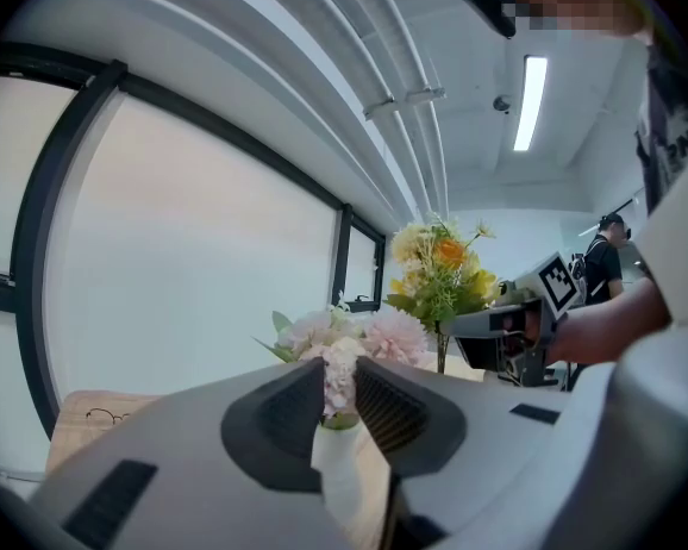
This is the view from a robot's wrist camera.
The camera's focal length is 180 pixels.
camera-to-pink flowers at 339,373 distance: 0.1 metres
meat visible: N
